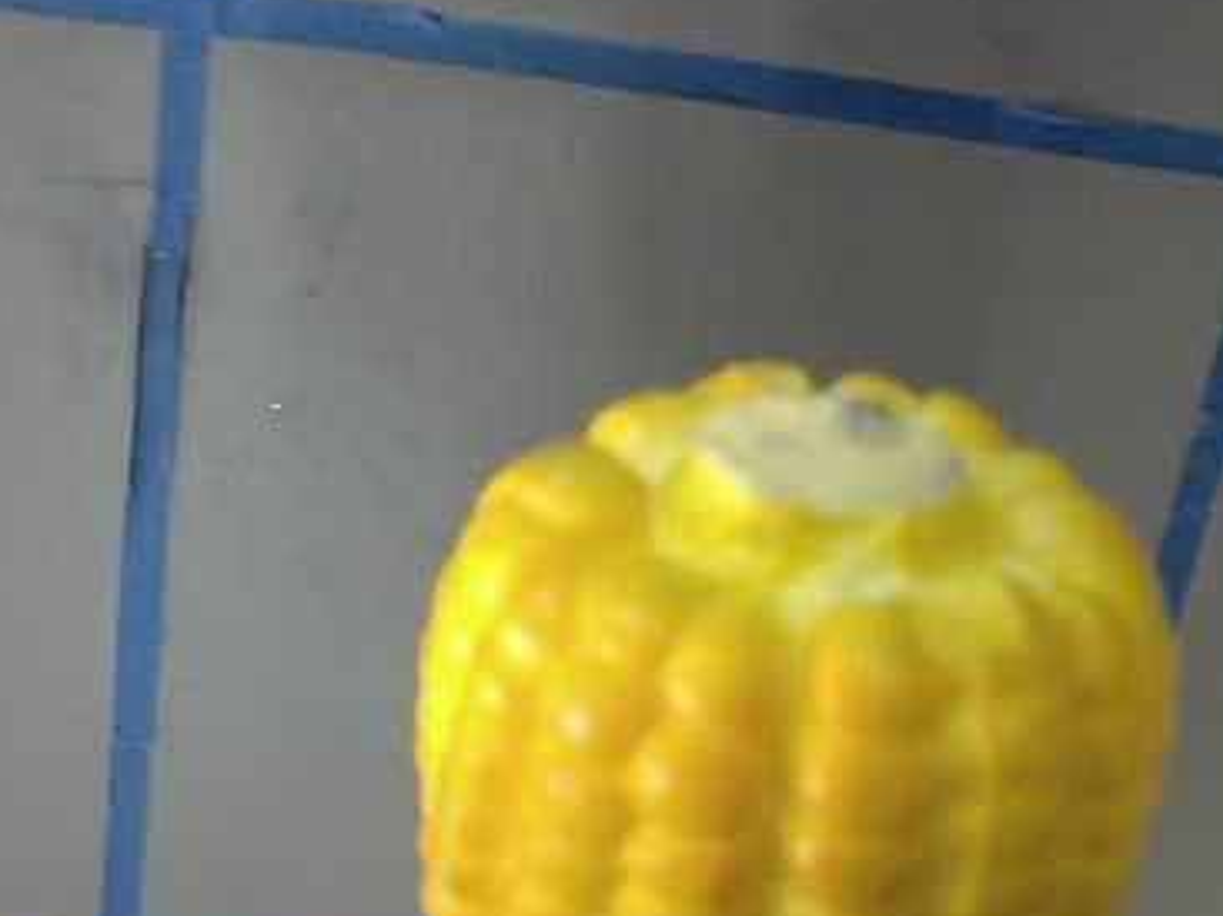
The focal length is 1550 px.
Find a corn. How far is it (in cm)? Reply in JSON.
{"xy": [800, 666], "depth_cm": 8.3}
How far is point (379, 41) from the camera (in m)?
0.324
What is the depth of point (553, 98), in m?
0.329
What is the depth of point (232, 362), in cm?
34.6
